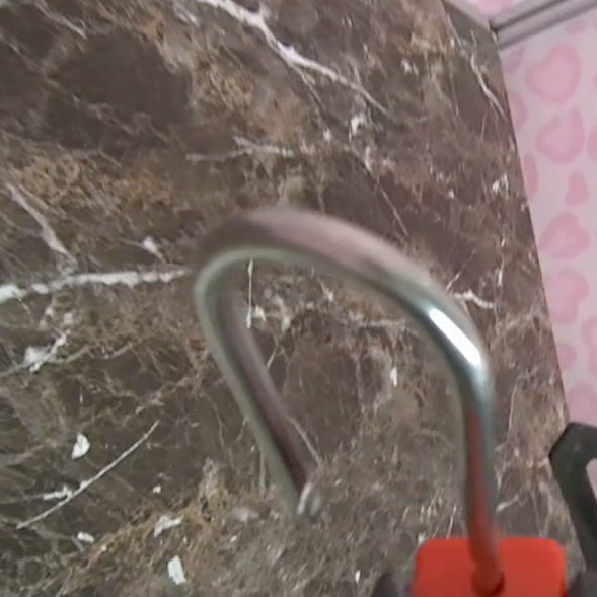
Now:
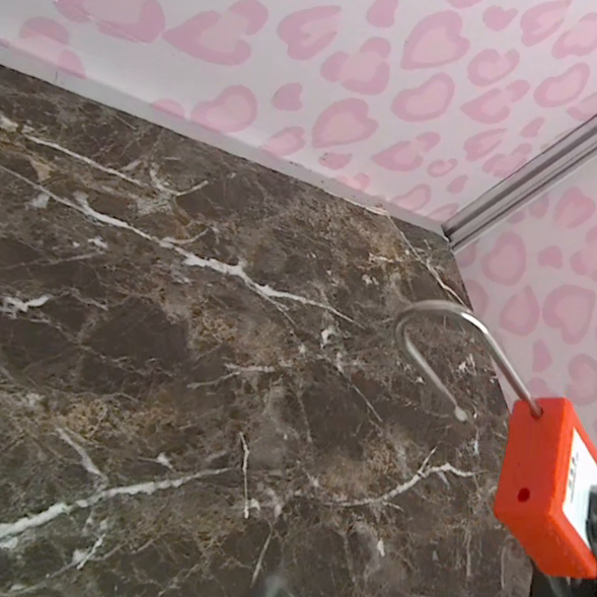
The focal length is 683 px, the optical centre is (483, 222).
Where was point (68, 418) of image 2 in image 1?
[24, 173]
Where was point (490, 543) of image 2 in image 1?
[502, 382]
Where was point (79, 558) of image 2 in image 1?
[34, 359]
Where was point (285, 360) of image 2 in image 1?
[307, 145]
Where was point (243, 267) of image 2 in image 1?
[265, 17]
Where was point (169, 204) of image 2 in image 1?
out of view
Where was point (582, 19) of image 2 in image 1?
out of view
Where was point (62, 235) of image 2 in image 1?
out of view
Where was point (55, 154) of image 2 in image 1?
out of view
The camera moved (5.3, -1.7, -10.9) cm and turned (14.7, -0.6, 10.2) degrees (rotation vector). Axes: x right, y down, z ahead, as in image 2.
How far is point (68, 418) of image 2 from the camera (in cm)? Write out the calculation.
Same point in image 1: (24, 173)
Lens distortion: small, but non-square pixels can throw off triangulation
Depth by eye ≈ 38.7 cm
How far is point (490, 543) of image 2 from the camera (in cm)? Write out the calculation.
Same point in image 1: (502, 382)
Lens distortion: small, but non-square pixels can throw off triangulation
Depth by eye ≈ 66.1 cm
